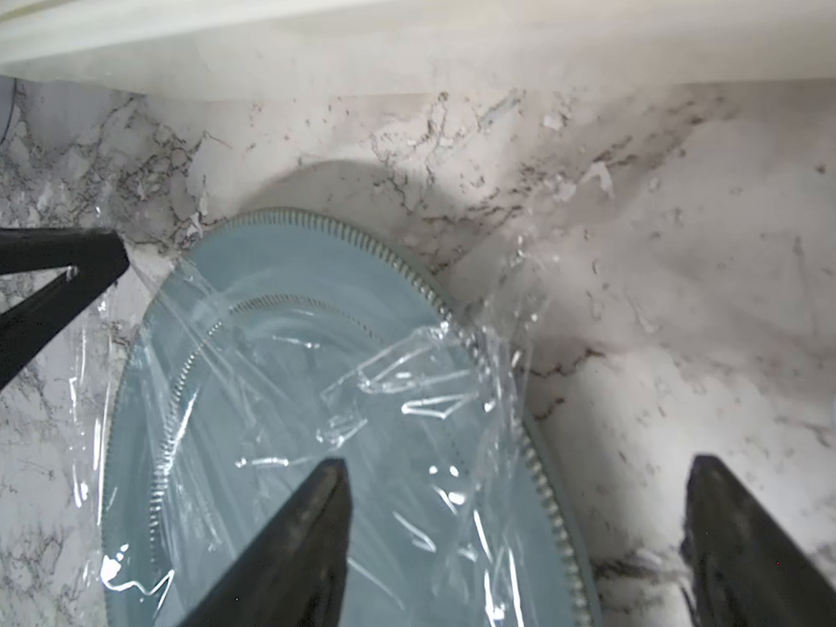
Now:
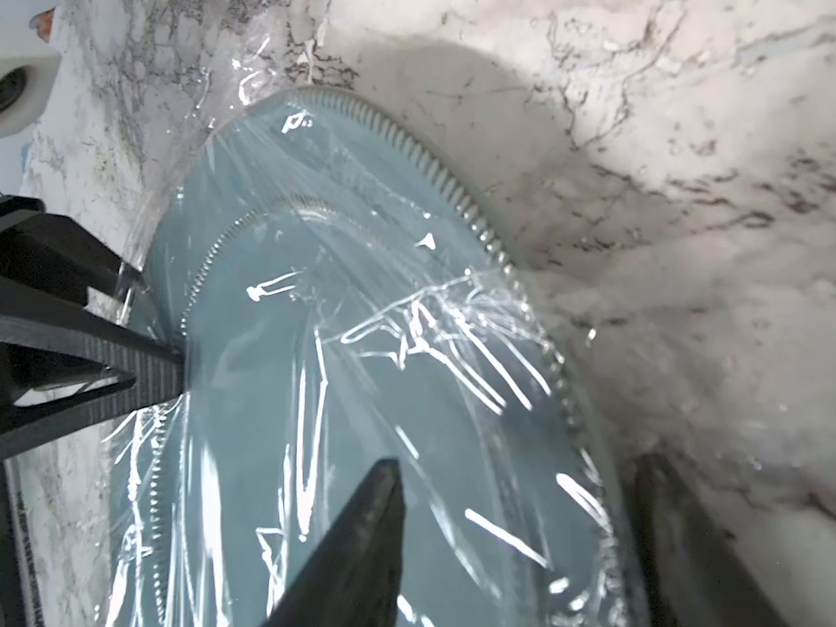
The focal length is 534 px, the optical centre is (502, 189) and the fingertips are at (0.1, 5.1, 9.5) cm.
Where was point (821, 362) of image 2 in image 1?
[567, 272]
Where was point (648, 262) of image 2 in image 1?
[470, 262]
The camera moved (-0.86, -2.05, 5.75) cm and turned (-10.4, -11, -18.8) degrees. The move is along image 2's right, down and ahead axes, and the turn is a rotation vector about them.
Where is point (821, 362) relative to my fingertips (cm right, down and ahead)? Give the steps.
Match in image 1: (567, 272)
Lens distortion: small
Corrected for the turn = (567, 272) rotated by (10.4, 11, 18.8) degrees = (656, 211)
Disparity in x = 656 - 821 = -165 px
Pixels from centre = 656 - 502 = 154 px
Depth = (focal length · move right - pixels from centre · move ahead) / disparity = (534 · (-0.86) - 154 · 5.75) / (-165) = (-459.24 - 885.5) / (-165) = -1344.74 / (-165) = 8.1 cm
Right of the camera = (x - centre x) · depth / focal length = (821 - 502) · 8.1 / 534 = 4.8 cm
Down from the camera = (y - centre y) · depth / focal length = (362 - 189) · 8.1 / 534 = 2.6 cm
Offset = (right, down, depth) - fingertips = (4.8, 2.6, 8.1) - (0.1, 5.1, 9.5) = (4.7, -2.5, -1.4) cm
If I closed now, would that point be between the fingertips? no
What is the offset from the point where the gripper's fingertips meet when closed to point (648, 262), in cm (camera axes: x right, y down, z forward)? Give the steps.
Match in image 1: (470, 262)
Lens distortion: small
Corrected for the turn = (470, 262) rotated by (10.4, 11, 18.8) degrees = (565, 169)
Disparity in y = 169 - 262 = -93 px
Pixels from centre = 169 - 189 = -20 px
Depth = (focal length · move down - pixels from centre · move ahead) / disparity = (534 · (-2.05) - (-20) · 5.75) / (-93) = (-1094.7 - (-115)) / (-93) = -979.7 / (-93) = 10.5 cm
Right of the camera = (x - centre x) · depth / focal length = (648 - 502) · 10.5 / 534 = 2.9 cm
Down from the camera = (y - centre y) · depth / focal length = (262 - 189) · 10.5 / 534 = 1.4 cm
Offset = (right, down, depth) - fingertips = (2.9, 1.4, 10.5) - (0.1, 5.1, 9.5) = (2.8, -3.7, 1.0) cm
If I closed now, would that point be between the fingertips? no
